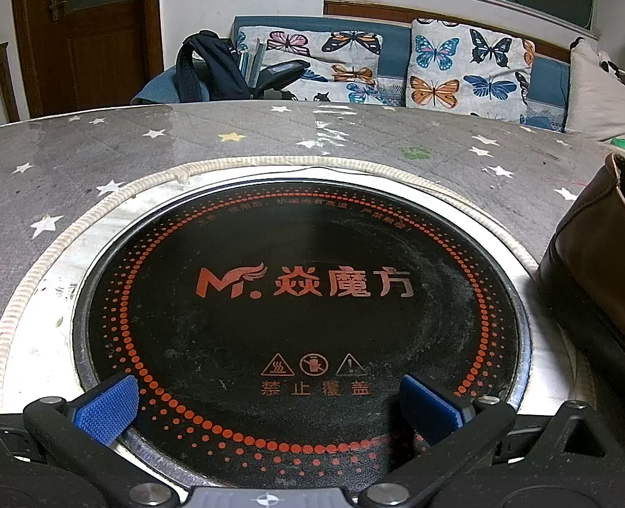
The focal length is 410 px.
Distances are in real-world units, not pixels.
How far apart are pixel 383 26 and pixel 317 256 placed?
169.7cm

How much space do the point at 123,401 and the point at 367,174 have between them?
0.244 metres

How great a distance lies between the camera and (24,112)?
176.2cm

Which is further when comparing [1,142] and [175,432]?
[1,142]

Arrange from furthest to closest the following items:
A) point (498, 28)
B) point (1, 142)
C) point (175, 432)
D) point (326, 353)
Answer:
point (498, 28) → point (1, 142) → point (326, 353) → point (175, 432)

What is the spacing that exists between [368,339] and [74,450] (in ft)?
0.432

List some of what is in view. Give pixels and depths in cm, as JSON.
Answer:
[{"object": "inset induction hob", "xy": [300, 321], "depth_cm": 18.0}]

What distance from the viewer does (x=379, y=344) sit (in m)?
0.172

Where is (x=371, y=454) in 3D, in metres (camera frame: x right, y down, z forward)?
(0.022, 0.069, 0.129)

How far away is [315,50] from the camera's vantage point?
1.519m

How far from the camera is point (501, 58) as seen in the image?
1.521m

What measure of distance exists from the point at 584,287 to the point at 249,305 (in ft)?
0.529

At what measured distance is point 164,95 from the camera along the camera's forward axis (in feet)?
3.535

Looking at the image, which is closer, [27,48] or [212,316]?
[212,316]

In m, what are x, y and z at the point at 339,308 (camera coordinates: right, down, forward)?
(0.013, 0.025, 0.189)

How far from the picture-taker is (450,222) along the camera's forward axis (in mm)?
260

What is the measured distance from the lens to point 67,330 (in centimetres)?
16.1

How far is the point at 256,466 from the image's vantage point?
0.401 ft
